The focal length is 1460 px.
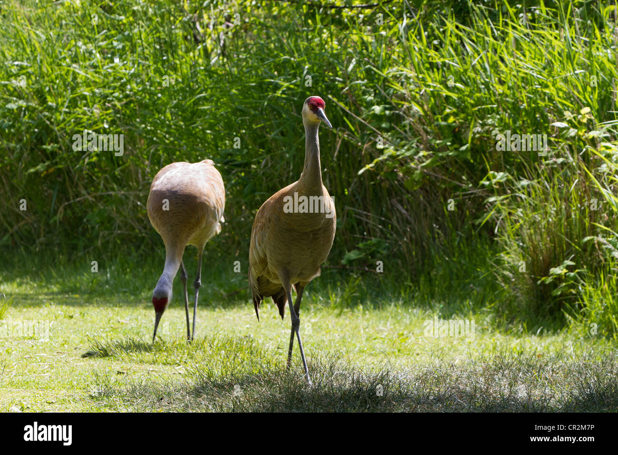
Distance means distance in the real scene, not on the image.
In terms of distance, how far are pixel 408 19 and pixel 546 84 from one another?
459 cm

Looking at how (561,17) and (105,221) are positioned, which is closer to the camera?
(561,17)

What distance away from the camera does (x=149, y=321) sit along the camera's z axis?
14.3 meters

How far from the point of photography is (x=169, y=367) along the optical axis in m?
10.6

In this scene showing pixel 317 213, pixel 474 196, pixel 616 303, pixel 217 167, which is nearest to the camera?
pixel 317 213

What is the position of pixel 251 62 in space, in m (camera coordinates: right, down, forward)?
(-0.71, -2.03, 18.00)

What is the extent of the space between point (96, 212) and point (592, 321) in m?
9.03

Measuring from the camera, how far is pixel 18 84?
64.5 feet

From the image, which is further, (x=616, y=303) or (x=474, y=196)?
(x=474, y=196)

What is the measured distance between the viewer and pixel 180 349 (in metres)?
11.2

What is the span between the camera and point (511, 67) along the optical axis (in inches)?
566

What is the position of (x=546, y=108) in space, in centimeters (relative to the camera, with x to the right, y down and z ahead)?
(230, -115, 1412)

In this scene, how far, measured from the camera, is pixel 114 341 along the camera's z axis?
11820 mm

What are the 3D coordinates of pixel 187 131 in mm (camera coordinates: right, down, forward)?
(-1506, -1194, 18094)

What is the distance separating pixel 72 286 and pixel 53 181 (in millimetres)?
3565

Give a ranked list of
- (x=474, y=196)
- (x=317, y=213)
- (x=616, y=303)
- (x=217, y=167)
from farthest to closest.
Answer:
(x=217, y=167) > (x=474, y=196) > (x=616, y=303) > (x=317, y=213)

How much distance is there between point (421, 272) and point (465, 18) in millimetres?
4013

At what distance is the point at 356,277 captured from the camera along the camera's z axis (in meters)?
16.0

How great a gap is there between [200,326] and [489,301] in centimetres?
276

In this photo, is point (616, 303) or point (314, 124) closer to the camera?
point (314, 124)

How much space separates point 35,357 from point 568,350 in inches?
162

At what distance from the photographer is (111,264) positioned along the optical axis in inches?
739

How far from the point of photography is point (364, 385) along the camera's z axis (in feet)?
28.6
